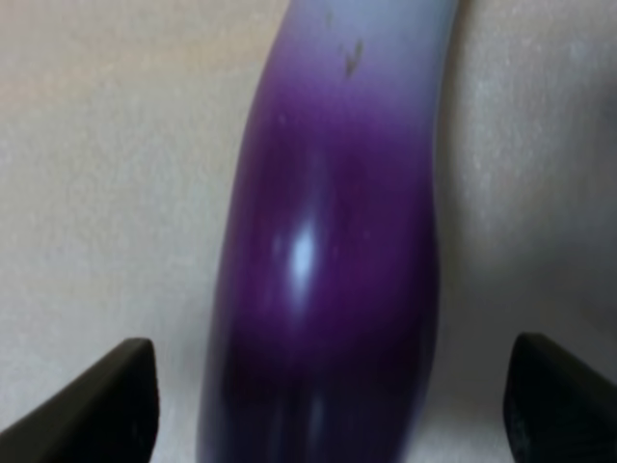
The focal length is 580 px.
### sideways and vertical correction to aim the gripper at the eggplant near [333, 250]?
0.0 inches to the right and 1.2 inches up.

